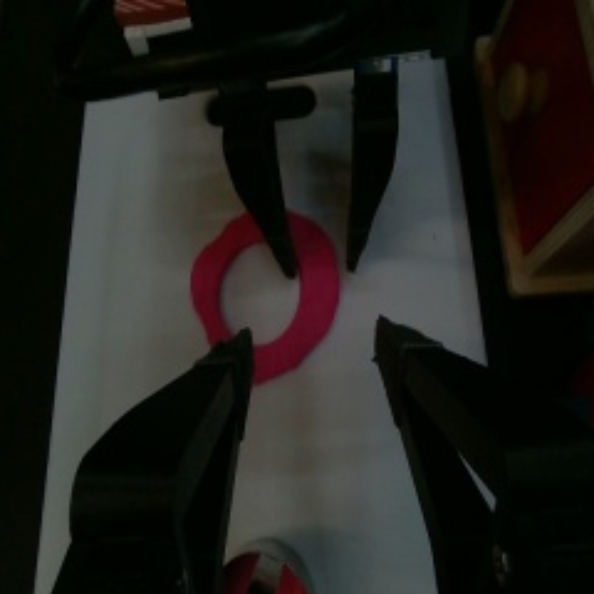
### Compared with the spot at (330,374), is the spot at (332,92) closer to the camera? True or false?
false

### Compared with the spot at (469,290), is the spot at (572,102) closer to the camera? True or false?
true

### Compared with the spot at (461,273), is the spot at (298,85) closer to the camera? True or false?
false

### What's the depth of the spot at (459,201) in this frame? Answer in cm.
Depth: 25.1 centimetres.

